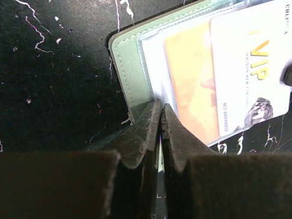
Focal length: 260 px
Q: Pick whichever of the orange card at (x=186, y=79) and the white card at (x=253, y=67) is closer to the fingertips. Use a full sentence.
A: In the comparison of the orange card at (x=186, y=79) and the white card at (x=253, y=67), the gripper's nearest is the orange card.
